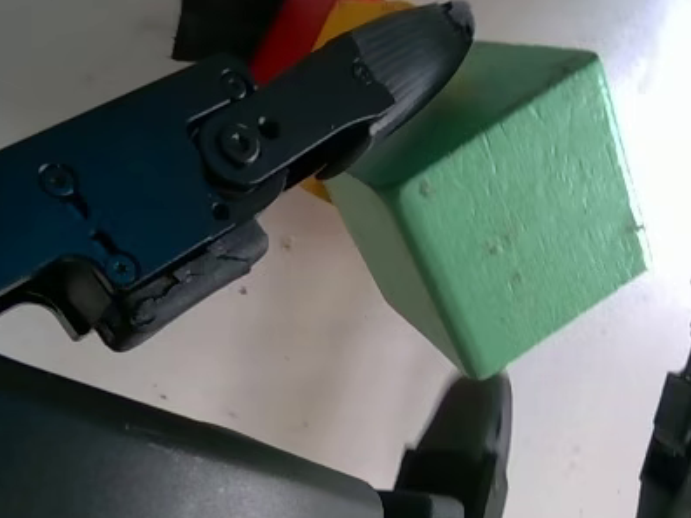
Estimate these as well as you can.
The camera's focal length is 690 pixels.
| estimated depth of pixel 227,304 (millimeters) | 273 |
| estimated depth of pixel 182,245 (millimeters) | 86 |
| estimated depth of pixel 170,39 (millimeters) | 232 |
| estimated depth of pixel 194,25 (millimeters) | 233 |
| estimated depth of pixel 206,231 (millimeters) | 88 |
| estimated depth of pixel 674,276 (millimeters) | 360 |
